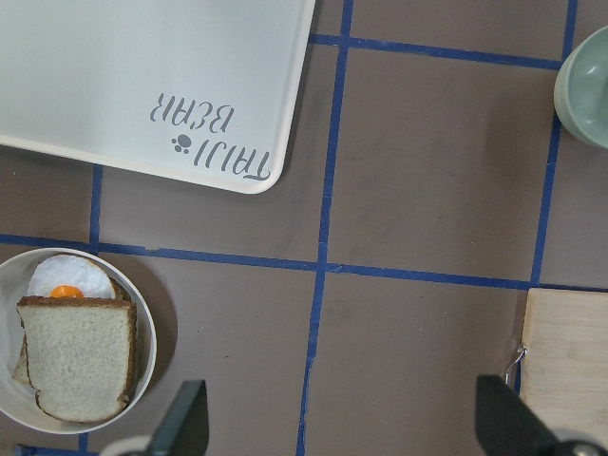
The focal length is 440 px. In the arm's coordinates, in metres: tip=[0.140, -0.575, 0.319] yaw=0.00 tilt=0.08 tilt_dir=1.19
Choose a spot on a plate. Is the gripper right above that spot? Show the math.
Plate: at (147, 323)
Going straight down, the gripper lands at: (309, 270)
Offset right in the picture ~ -0.177 m
Offset up in the picture ~ -0.052 m
Picture right, in the arm's axes = (cos(yaw), sin(yaw)) = (cos(0.00), sin(0.00)) = (1.000, 0.000)
Picture up, in the arm's axes = (-sin(yaw), cos(yaw)) = (0.000, 1.000)
Move = offset right * picture right + offset up * picture up = -0.177 * (1.000, 0.000) + (-0.052) * (0.000, 1.000) = (-0.177, -0.052) m
Goal = tip + move = (0.140, -0.575) + (-0.177, -0.052) = (-0.037, -0.627) m
Distance to move = sqrt((-0.177)**2 + (-0.052)**2) = 0.184 m
Lined up (within 0.02 m)? 0.184 >= 0.02, so no
